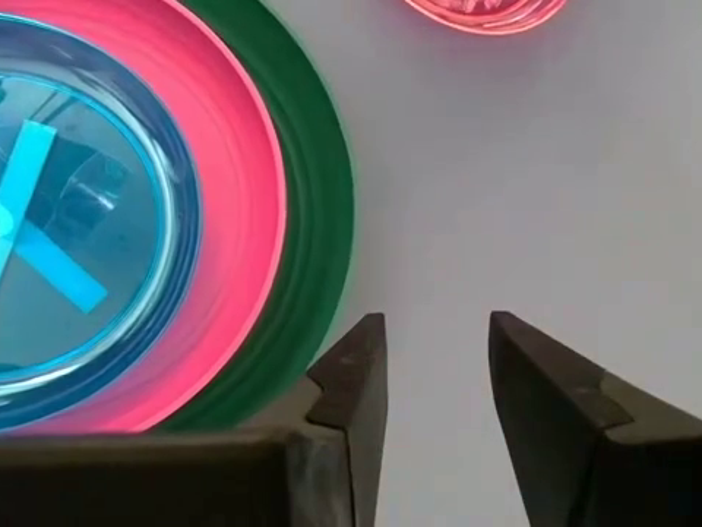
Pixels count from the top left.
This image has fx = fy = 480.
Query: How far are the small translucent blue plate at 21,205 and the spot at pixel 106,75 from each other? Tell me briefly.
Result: roughly 0.065 m
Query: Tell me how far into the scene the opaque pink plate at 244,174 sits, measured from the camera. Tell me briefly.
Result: Depth: 0.213 m.
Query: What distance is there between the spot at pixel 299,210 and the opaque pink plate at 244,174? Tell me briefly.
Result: Looks like 0.031 m.
